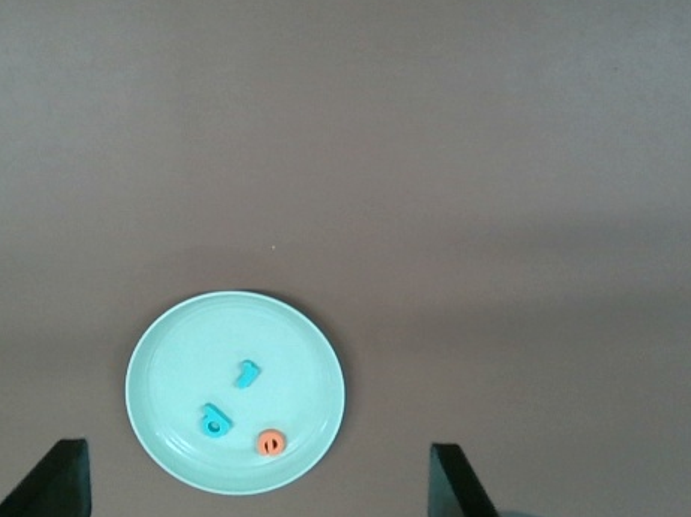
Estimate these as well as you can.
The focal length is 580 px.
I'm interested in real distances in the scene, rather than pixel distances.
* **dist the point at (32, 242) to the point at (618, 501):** 61.2 cm
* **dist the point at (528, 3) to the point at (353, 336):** 32.5 cm
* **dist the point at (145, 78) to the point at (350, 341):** 29.6 cm
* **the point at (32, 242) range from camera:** 50.4 cm
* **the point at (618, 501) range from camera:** 59.0 cm
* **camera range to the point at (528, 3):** 48.8 cm
